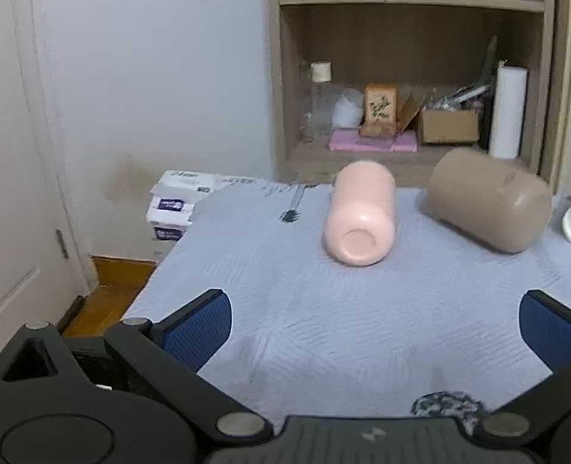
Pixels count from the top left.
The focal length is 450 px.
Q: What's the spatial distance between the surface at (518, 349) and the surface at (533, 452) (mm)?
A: Just about 260 mm.
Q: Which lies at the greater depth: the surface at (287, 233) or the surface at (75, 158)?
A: The surface at (75, 158) is farther.
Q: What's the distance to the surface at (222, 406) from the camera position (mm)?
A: Close to 71 mm.
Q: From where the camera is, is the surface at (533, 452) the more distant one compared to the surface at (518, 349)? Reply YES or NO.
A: NO.
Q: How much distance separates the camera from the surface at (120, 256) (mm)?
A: The surface at (120, 256) sits about 1547 mm away.
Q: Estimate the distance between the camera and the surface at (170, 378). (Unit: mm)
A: Somewhere near 79 mm.
